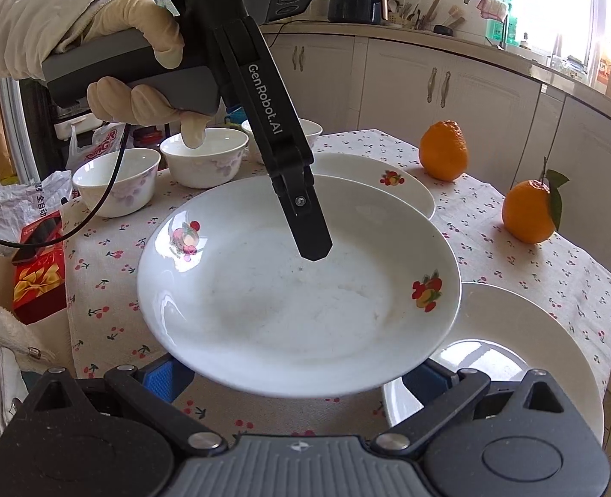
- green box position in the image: Not in frame
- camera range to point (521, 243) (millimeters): 351
